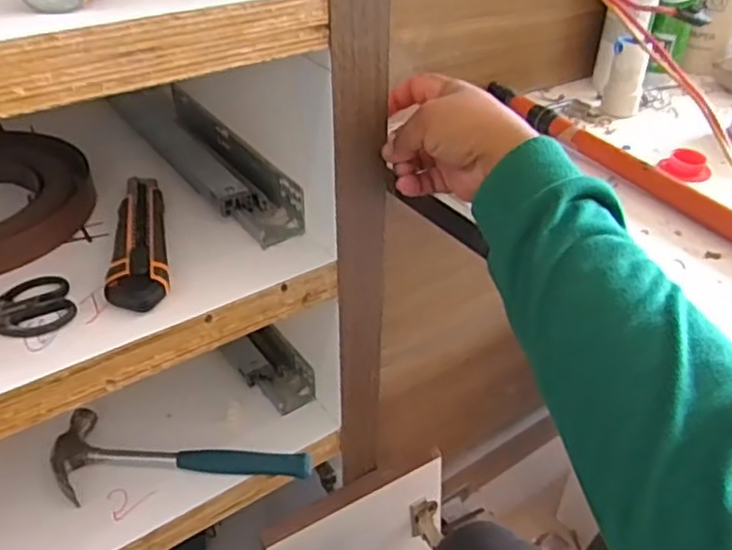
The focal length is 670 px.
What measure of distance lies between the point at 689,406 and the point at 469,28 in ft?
1.460

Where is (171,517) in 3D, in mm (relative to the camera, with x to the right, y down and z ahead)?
(-180, 227, 623)

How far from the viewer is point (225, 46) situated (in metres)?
0.416

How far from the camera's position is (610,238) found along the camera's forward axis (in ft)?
1.247

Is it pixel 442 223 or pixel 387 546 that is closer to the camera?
pixel 442 223

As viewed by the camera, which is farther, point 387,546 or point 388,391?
point 388,391

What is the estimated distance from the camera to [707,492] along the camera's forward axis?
0.887ft

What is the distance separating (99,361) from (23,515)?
9.06 inches

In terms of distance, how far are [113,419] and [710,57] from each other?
2.510ft

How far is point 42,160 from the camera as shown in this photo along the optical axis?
2.018 feet

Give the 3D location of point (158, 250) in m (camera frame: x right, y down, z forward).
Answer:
(-0.169, -0.019, 0.557)

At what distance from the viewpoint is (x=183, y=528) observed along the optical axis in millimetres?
629

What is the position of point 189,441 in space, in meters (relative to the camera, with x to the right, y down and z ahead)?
(-0.176, 0.169, 0.677)

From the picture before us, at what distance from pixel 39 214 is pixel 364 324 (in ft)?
1.003

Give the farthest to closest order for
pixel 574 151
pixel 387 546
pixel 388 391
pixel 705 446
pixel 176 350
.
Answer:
pixel 388 391 > pixel 387 546 > pixel 574 151 > pixel 176 350 > pixel 705 446

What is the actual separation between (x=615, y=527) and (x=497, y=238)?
0.188 m

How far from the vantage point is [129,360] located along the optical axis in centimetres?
49.3

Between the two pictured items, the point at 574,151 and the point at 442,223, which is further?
the point at 574,151

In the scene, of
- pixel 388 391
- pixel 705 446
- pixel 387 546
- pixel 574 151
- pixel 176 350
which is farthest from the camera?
pixel 388 391

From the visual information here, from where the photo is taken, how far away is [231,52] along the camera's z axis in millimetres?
420

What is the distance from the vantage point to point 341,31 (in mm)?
456

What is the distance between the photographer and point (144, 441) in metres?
0.672
